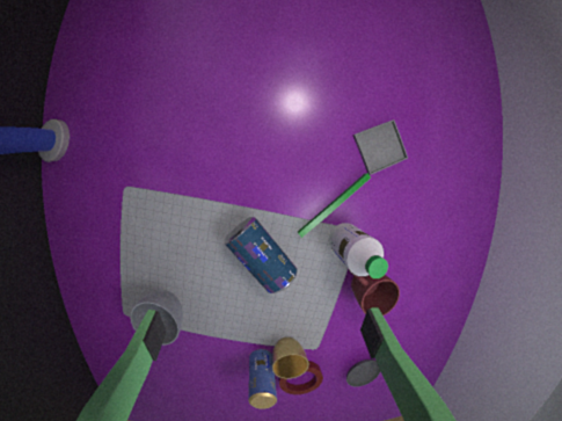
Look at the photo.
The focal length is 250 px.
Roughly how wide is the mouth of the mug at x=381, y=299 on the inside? roughly 0.074 m
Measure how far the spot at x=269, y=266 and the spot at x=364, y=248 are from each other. roughly 0.147 m
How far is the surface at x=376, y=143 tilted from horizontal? roughly 0 deg
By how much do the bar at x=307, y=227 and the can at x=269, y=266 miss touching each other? roughly 0.040 m
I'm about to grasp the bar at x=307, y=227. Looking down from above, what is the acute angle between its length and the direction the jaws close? roughly 41 deg
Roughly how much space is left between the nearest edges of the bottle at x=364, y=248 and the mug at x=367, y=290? roughly 0.008 m
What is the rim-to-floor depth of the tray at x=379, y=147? roughly 0.009 m
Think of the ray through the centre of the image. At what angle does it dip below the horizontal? roughly 79 deg
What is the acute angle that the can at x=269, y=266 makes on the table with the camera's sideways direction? roughly 52 deg
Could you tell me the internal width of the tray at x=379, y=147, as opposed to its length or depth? roughly 0.073 m
